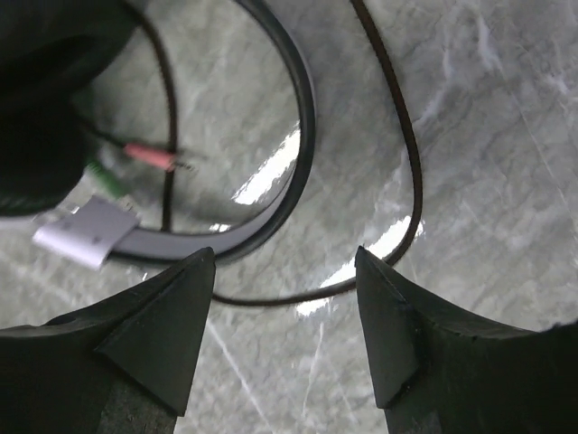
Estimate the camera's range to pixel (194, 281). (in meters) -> 0.122 m
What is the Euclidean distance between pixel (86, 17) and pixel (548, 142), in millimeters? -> 202 mm
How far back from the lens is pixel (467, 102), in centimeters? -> 15.8 cm
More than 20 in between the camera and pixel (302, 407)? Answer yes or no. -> No
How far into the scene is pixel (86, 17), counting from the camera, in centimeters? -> 14.1 cm
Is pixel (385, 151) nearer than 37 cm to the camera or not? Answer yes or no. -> Yes
